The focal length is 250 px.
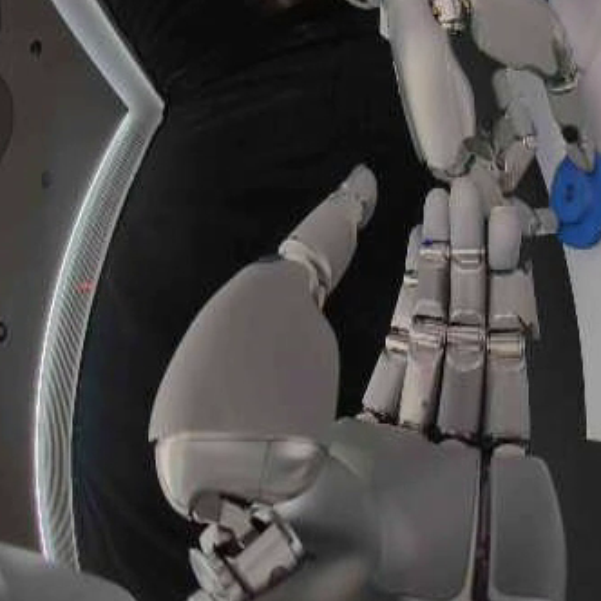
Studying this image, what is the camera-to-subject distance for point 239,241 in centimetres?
86.0

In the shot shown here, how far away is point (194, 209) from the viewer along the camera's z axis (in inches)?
40.36

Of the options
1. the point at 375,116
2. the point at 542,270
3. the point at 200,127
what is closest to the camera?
the point at 542,270

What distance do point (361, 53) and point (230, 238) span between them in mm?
932

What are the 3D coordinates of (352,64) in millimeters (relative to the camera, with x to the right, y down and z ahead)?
(204, -886, 927)

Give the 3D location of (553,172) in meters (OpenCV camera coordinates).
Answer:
(0.270, -0.111, 0.158)

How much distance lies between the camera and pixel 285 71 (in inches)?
43.41

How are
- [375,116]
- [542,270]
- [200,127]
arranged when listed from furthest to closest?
[200,127], [375,116], [542,270]

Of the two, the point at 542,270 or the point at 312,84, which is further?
the point at 312,84

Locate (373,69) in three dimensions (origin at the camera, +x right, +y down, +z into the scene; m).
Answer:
(0.290, -0.819, 0.865)

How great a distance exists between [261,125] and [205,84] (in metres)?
0.908

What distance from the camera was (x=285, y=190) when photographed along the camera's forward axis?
0.847 m

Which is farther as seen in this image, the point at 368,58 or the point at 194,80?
the point at 194,80

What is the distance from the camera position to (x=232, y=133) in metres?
1.094

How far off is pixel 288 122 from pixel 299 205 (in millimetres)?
390

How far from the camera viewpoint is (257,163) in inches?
37.36

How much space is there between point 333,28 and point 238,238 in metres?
1.080

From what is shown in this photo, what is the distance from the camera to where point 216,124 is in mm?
1190

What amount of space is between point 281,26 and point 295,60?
9.56 inches

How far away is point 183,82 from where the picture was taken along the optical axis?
1491mm

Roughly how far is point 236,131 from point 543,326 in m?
1.279

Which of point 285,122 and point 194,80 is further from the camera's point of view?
point 194,80

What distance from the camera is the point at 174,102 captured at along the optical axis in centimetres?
160.9
